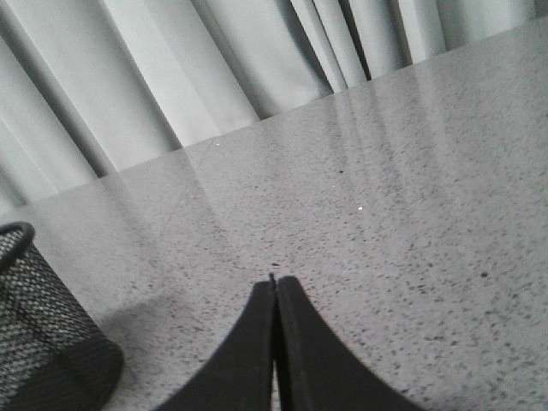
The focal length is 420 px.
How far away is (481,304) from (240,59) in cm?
52.1

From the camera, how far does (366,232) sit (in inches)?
10.81

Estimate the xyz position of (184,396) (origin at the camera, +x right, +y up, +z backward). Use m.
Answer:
(-0.014, -0.030, -0.065)

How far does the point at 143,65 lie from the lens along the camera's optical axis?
1.985 ft

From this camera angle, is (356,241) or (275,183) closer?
(356,241)

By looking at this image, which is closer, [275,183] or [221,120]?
[275,183]

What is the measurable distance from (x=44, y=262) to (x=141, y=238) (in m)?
0.179

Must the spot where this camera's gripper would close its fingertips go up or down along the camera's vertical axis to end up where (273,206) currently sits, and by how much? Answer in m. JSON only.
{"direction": "up", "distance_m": 0.023}

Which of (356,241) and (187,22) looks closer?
(356,241)

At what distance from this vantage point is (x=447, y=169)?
0.994ft

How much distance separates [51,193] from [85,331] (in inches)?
21.82

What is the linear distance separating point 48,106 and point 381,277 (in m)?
0.615

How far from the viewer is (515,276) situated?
0.654ft

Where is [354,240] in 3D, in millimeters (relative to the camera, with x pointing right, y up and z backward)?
(50, -28, -272)

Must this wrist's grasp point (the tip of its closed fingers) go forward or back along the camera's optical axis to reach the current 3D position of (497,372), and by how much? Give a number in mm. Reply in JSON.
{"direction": "forward", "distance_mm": 46}

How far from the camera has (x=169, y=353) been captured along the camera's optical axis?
0.247 m

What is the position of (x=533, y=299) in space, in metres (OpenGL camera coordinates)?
(0.112, -0.045, -0.185)

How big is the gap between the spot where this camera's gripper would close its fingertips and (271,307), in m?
0.024

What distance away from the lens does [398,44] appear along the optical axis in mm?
584

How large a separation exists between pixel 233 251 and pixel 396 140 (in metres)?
0.177

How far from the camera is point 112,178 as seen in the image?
649 mm

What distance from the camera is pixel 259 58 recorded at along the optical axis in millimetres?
619

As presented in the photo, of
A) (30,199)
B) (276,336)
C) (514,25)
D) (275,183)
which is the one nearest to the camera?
(276,336)

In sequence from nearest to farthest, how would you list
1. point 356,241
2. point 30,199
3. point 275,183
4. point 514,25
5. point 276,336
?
point 276,336 < point 356,241 < point 275,183 < point 514,25 < point 30,199

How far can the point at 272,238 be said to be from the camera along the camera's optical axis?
0.314 m

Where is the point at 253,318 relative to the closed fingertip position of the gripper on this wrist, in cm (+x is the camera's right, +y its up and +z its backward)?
(-0.6, 0.6, 2.8)

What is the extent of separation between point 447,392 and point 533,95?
0.944 ft
